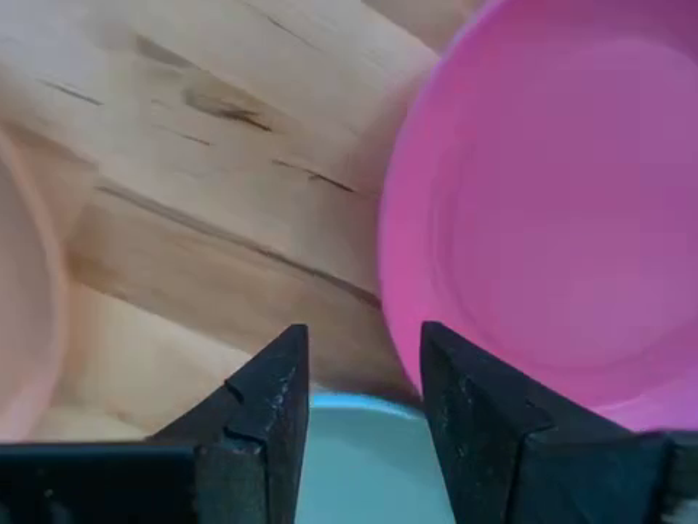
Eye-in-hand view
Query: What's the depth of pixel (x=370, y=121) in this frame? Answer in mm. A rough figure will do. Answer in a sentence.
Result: That's 169 mm.
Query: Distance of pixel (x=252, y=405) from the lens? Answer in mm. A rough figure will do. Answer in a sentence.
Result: The depth is 66 mm.
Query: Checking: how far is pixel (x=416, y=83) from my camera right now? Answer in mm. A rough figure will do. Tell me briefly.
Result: 168 mm.
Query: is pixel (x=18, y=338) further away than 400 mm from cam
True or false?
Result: false
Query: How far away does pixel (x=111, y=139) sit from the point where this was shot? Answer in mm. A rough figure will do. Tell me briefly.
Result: 156 mm, roughly.
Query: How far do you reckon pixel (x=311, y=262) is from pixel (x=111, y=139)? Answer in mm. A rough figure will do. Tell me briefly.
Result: Just about 83 mm.
